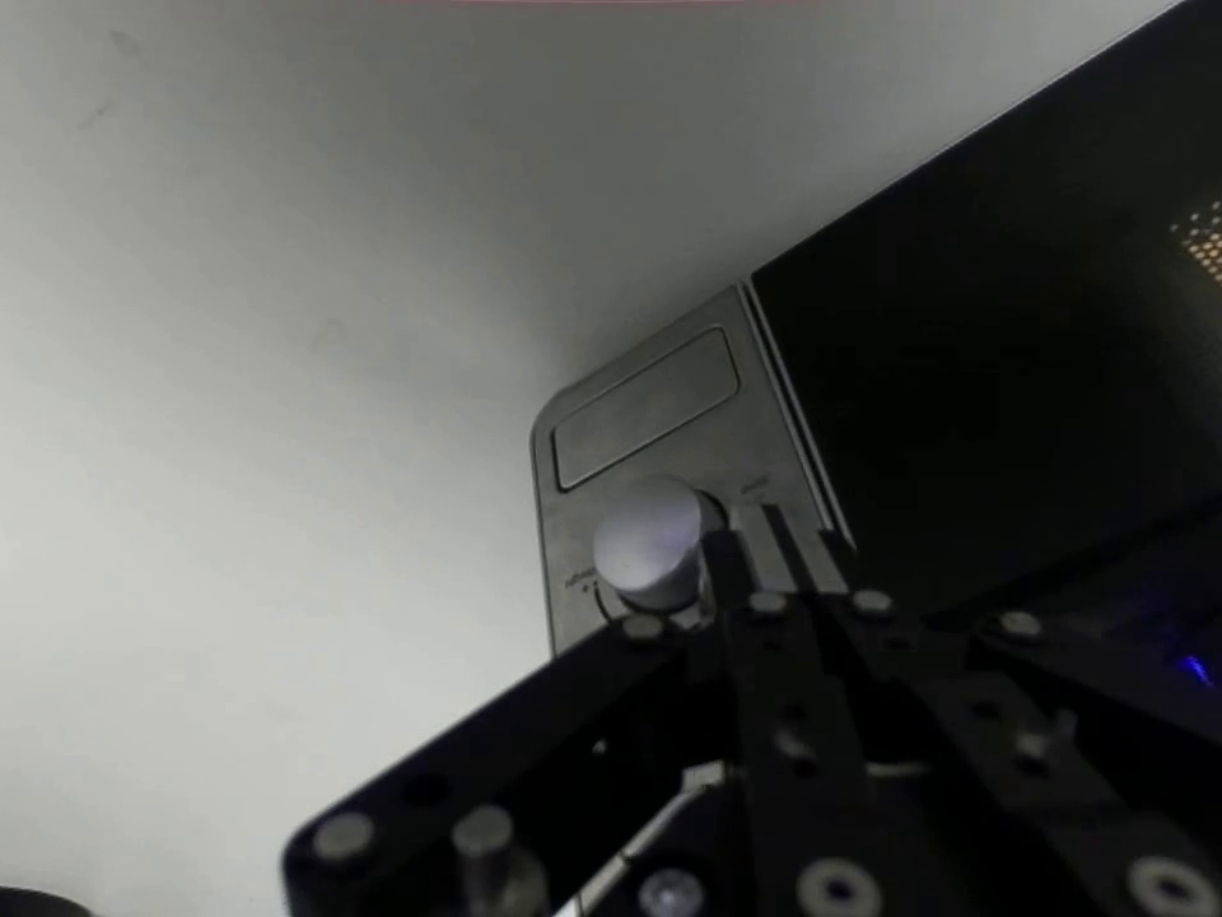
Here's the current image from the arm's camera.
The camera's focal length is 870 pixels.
The actual distance between the flat rectangular button at [648, 409] and the round silver knob at [648, 543] is close to 4.9 centimeters.
Comparing how far the flat rectangular button at [648, 409] and the round silver knob at [648, 543] are from the camera, the nearer is the round silver knob.
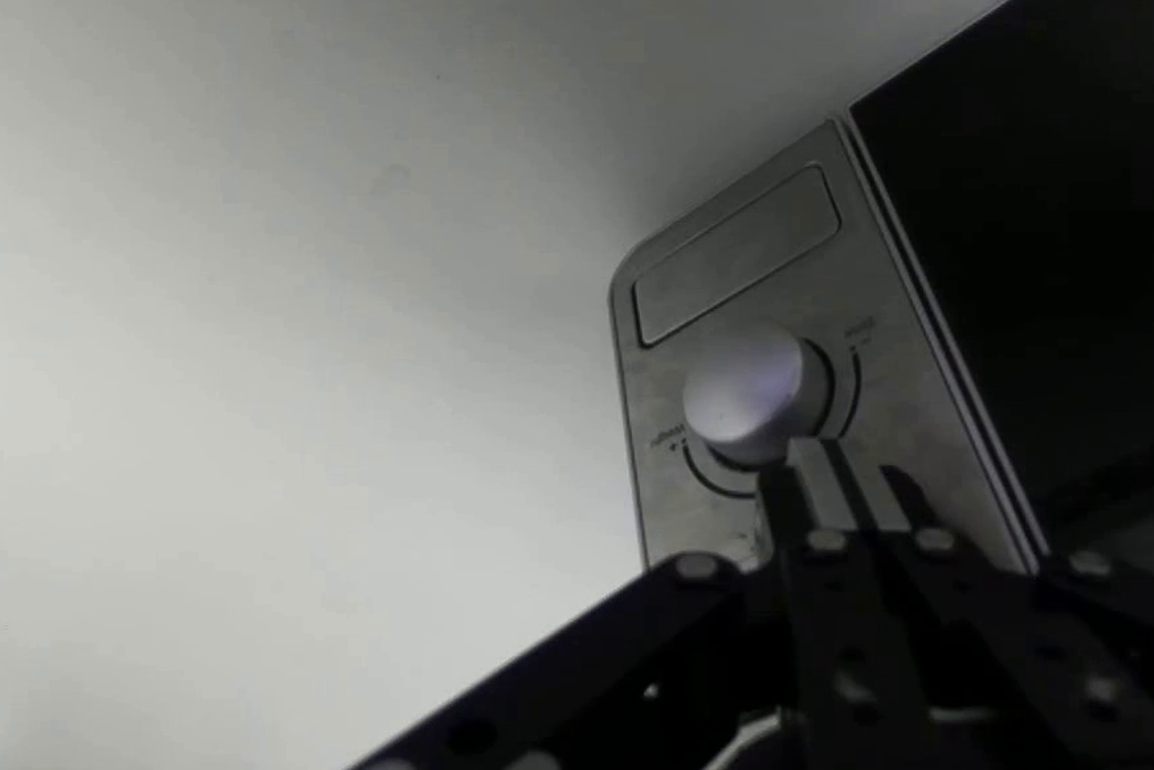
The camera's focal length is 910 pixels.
The actual distance between the flat rectangular button at [737, 257] and the round silver knob at [751, 391] is close to 5.0 centimeters.
Comparing how far the round silver knob at [751, 391] and the flat rectangular button at [737, 257] are from the camera, the nearer is the round silver knob.
